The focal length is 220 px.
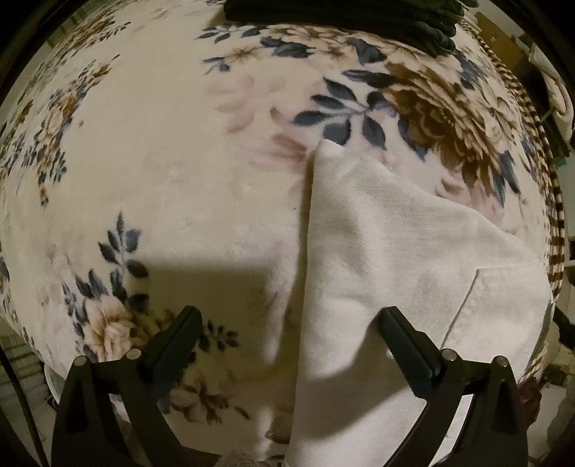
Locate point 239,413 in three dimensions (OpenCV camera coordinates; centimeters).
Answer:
(-4.4, 15.2, 14.5)

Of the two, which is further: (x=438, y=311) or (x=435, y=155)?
(x=435, y=155)

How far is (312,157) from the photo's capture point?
0.14 m

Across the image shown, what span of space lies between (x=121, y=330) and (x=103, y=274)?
5.6 centimetres

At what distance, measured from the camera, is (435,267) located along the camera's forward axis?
12.0cm

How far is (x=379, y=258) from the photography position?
11.5 centimetres

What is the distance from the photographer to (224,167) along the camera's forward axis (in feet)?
0.45

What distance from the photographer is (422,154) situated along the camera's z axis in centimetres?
14.8

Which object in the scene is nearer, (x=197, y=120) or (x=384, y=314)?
(x=384, y=314)

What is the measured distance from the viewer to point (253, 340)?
0.14m

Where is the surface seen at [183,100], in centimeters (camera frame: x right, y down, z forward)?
(-9.0, -11.8, 14.0)

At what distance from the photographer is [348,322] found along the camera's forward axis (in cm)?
11.3

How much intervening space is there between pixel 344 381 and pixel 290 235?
3.81 inches

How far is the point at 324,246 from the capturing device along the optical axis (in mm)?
120

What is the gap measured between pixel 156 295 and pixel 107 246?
6.2 centimetres

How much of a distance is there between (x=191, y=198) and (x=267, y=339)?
0.11 metres

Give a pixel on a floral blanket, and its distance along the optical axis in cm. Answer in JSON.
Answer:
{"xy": [161, 171], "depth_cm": 13.4}

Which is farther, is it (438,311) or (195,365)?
(195,365)
